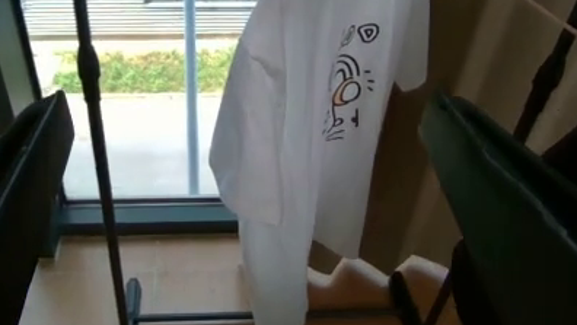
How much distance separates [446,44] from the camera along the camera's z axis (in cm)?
100.0

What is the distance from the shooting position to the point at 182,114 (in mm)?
1350

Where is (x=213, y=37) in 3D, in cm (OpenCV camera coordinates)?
(-18.8, -31.8, 117.5)

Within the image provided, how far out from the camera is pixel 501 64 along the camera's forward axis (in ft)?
3.604

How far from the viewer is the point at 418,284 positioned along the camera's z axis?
58.41 inches

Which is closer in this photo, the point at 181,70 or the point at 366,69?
the point at 366,69

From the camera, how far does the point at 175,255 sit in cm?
143.7

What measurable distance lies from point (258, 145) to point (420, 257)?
3.718 ft

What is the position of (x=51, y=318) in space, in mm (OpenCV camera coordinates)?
(-620, 414, 1199)

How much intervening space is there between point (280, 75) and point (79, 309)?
1.028m

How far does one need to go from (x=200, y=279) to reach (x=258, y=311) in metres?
0.512

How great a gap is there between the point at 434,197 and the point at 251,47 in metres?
0.988

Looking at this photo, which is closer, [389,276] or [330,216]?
[330,216]

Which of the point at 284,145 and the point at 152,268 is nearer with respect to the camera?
the point at 284,145

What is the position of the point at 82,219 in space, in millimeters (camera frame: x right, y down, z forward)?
(-627, 177, 1395)

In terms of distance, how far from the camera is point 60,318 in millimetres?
1203

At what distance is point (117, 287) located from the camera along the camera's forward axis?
3.374ft

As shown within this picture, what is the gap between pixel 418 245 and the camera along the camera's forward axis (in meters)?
1.535

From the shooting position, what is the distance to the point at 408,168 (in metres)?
1.238

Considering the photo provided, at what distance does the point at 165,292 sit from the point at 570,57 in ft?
3.696

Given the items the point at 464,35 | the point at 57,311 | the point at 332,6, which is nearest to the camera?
the point at 332,6

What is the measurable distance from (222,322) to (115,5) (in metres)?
0.867

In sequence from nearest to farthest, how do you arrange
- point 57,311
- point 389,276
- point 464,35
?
point 464,35 → point 57,311 → point 389,276
